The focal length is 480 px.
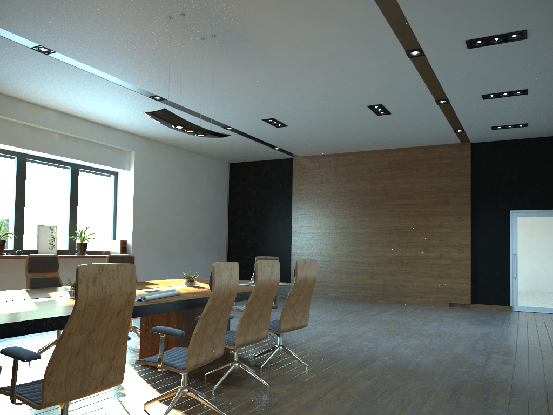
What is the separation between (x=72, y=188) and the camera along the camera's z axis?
9704 mm

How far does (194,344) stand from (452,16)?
4291mm

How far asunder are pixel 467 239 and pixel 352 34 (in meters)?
6.63

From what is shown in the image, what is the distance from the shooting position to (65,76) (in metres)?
7.04

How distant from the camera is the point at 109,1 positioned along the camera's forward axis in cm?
487

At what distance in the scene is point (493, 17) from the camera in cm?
507

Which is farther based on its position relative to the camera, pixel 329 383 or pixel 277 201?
pixel 277 201

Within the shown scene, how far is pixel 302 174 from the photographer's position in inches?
498

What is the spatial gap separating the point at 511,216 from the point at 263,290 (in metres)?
8.15

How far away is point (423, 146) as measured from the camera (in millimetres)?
11214

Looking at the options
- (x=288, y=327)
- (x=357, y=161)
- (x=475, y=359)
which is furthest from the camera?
(x=357, y=161)

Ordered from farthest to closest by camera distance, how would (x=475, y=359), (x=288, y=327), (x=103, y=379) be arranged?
(x=475, y=359) → (x=288, y=327) → (x=103, y=379)

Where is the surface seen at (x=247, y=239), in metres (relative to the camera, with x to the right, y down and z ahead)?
(-0.81, 0.28, 13.46)

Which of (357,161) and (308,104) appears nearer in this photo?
(308,104)

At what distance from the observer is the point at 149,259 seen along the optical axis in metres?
11.0

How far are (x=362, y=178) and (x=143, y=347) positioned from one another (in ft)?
26.7

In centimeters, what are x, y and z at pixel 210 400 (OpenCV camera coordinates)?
(-53, 137, 383)

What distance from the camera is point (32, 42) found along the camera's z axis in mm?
5896

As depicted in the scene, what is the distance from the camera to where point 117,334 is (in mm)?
2753

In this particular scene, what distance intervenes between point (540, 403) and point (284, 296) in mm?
8873

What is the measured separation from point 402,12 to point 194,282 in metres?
3.64

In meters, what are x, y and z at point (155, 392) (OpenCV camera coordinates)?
(-1.02, 1.37, 4.03)

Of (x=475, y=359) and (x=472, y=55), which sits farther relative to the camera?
(x=472, y=55)
